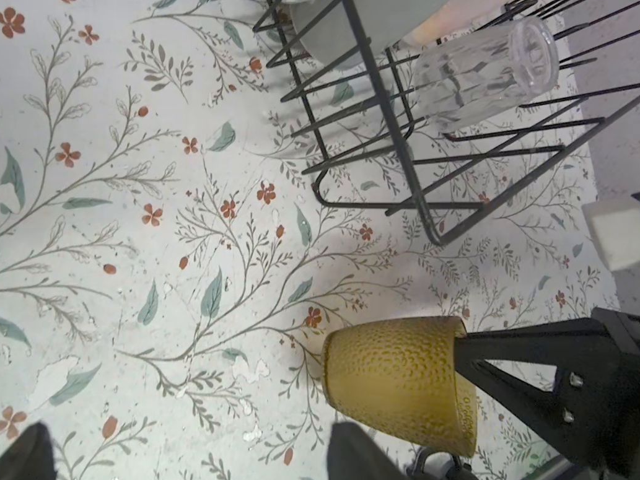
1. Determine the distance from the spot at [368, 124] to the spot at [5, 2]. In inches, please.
about 11.8 in
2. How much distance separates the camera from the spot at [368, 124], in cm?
about 39.7 cm
